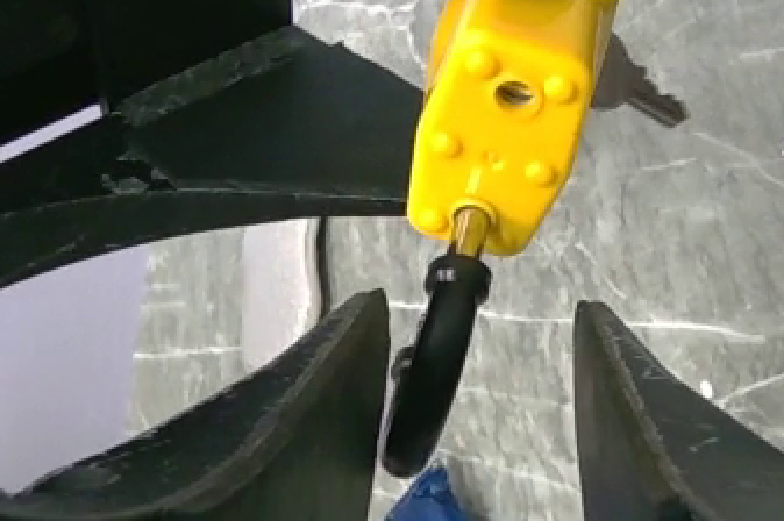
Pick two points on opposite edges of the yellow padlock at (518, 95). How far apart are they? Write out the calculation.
Real size ≈ 2.5 cm
Opposite edges: (430, 72), (585, 114)
Size in the image = √((585 - 430)² + (114 - 72)²) = 161 px
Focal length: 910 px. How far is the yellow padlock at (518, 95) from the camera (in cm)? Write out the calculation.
Distance = focal length × real size / size in the image = 910 × 2.5 / 161 = 14.1 cm
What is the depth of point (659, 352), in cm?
39.7
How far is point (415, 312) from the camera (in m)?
0.530
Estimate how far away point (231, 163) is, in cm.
18.0
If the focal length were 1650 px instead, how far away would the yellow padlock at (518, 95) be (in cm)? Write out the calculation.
Distance = focal length × real size / size in the image = 1650 × 2.5 / 161 = 25.6 cm
